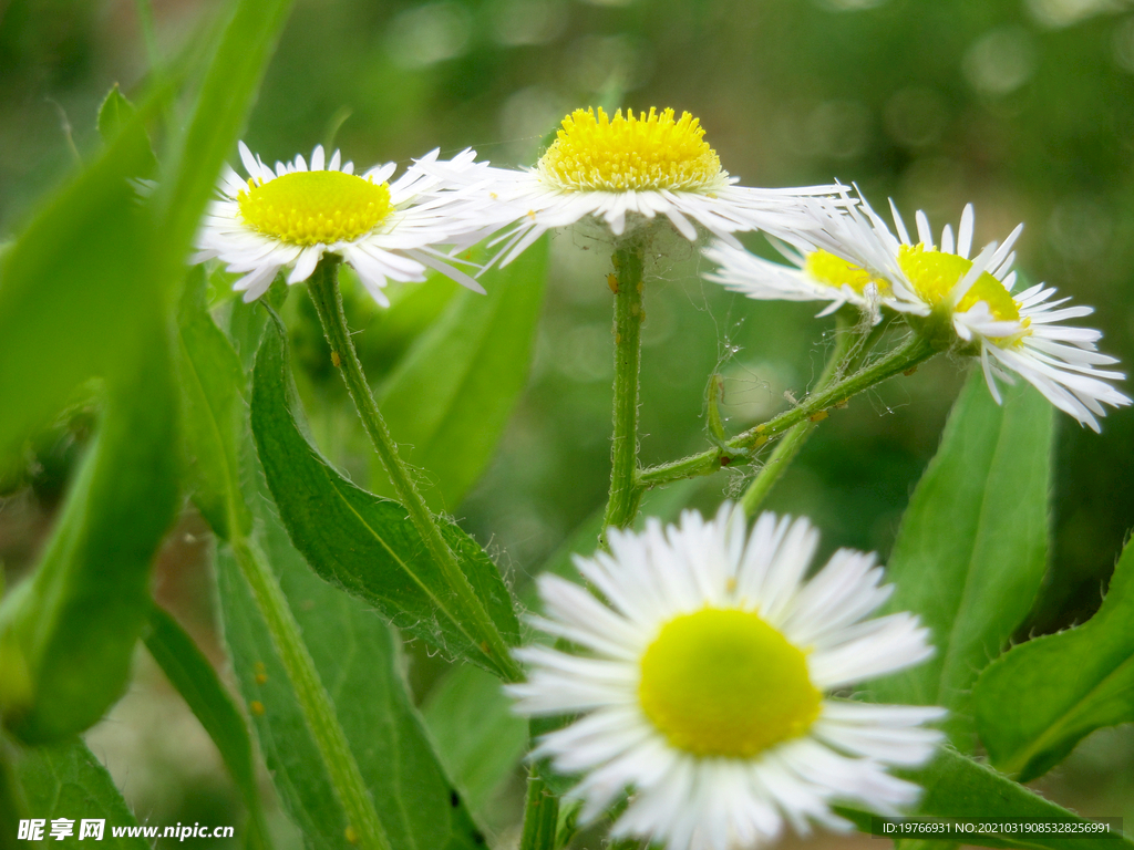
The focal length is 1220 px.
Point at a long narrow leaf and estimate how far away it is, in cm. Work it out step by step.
Position in the image: (368, 527)
Opposite edges: (251, 391), (501, 673)
Apparent size = √((501 - 251)² + (673 - 391)²) = 377 px
Physical size ≈ 1.6 cm
Depth = focal length × physical size / apparent size = 1220 × 1.6 / 377 = 5.2 cm
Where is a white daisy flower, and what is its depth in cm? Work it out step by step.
Position in the image: (635, 183)
Opposite edges: (428, 169), (839, 189)
Apparent size = √((839 - 428)² + (189 - 169)²) = 411 px
Physical size ≈ 2.0 cm
Depth = focal length × physical size / apparent size = 1220 × 2.0 / 411 = 5.9 cm
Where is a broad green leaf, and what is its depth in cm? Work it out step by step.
Position in the image: (975, 547)
Opposite edges: (950, 737), (1011, 386)
Apparent size = √((1011 - 950)² + (737 - 386)²) = 356 px
Physical size ≈ 2.1 cm
Depth = focal length × physical size / apparent size = 1220 × 2.1 / 356 = 7.2 cm
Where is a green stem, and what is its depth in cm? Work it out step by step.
Position in the image: (395, 465)
Opposite edges: (311, 278), (508, 679)
Apparent size = √((508 - 311)² + (679 - 278)²) = 447 px
Physical size ≈ 1.9 cm
Depth = focal length × physical size / apparent size = 1220 × 1.9 / 447 = 5.2 cm
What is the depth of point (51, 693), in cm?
4.0
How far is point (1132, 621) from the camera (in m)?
0.059
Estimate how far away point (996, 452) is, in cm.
7.3
